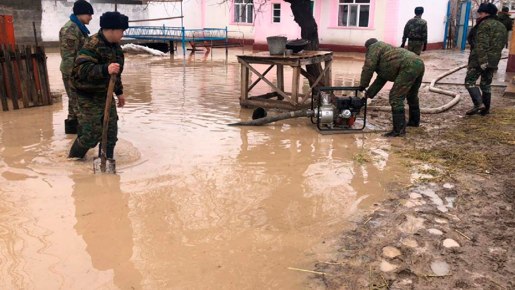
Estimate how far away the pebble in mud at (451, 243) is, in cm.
350.8
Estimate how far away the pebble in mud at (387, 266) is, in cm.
318.2
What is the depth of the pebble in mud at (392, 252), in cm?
338.5
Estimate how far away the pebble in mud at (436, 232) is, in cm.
371.5
